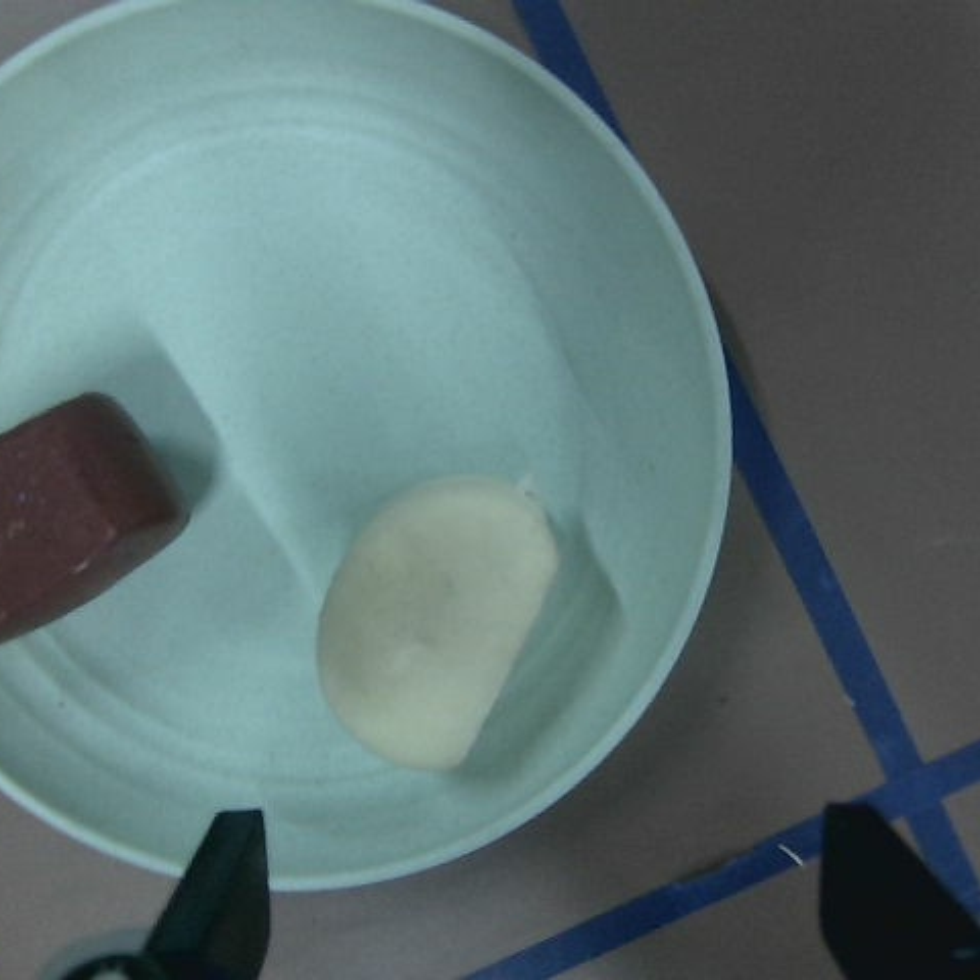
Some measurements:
1. how far ahead of the gripper tips is the pale green plate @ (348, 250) along its axis
(in cm) No need to be exact. Leave out the unit.
6
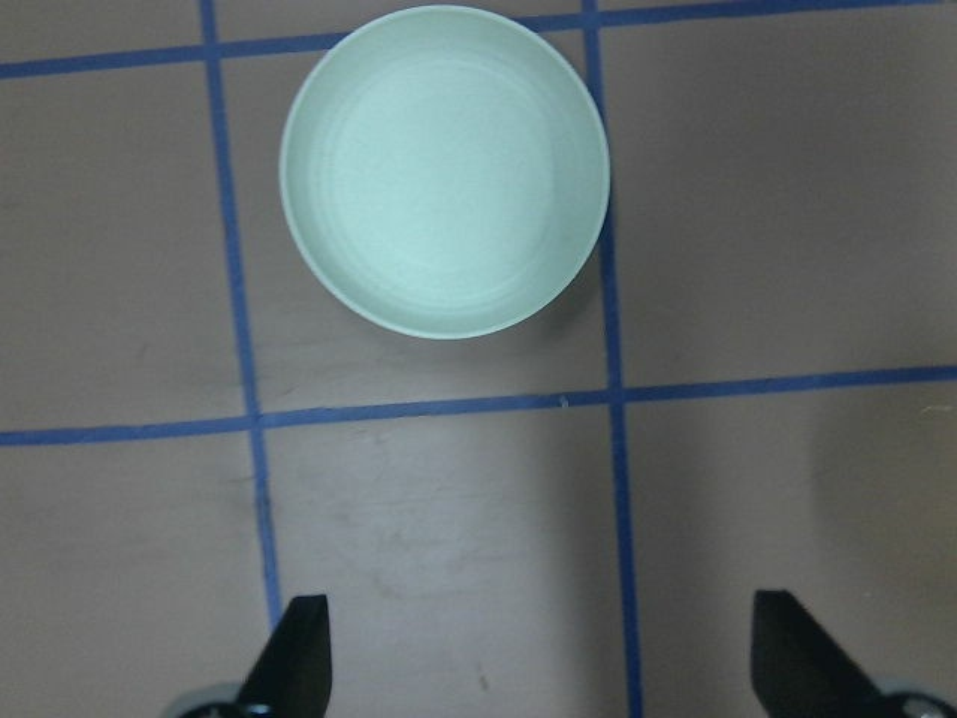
2. how far ahead of the gripper tips is the pale green plate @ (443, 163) along its axis
(in cm) No need to be exact. Leave out the unit.
30
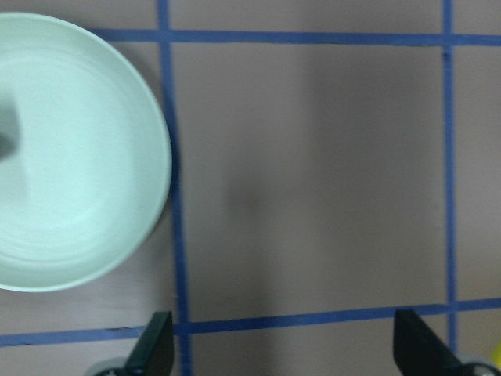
3. how far ahead of the gripper tips is the pale green plate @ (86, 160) along its axis
(in cm) No need to be exact. Leave out the unit.
14
